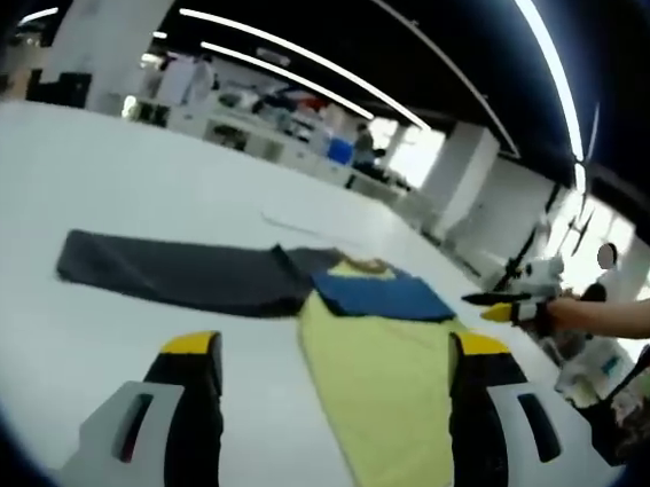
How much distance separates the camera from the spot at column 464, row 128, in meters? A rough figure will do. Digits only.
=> 3.67
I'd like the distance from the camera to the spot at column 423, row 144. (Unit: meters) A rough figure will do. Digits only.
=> 4.87
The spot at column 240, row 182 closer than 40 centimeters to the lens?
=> No.
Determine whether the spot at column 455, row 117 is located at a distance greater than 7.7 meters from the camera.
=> No.
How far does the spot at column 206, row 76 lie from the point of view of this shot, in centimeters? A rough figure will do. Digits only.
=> 290
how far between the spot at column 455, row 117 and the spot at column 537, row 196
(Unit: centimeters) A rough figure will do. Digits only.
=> 231
